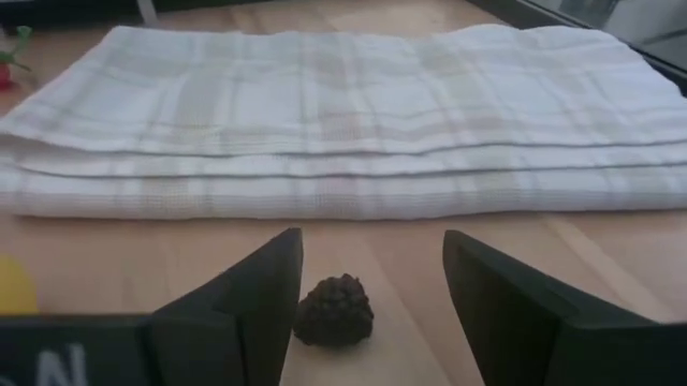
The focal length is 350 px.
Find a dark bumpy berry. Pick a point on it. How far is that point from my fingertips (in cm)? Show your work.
Where the fingertips would meet: at (375, 249), depth ≈ 10.9 cm
Dark bumpy berry: at (334, 311), depth ≈ 10.8 cm
Ahead = object depth − fingertip depth = 10.8 − 10.9 = -0.1 cm
Right of the fingertips ≈ -1.3 cm
Down from the fingertips ≈ 1.9 cm
Total distance = √(ahead² + right² + down²) = √((-0.1)² + (-1.3)² + 1.9²) = 2.3 cm
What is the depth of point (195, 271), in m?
0.135
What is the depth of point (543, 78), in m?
0.207
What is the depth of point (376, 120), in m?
0.178
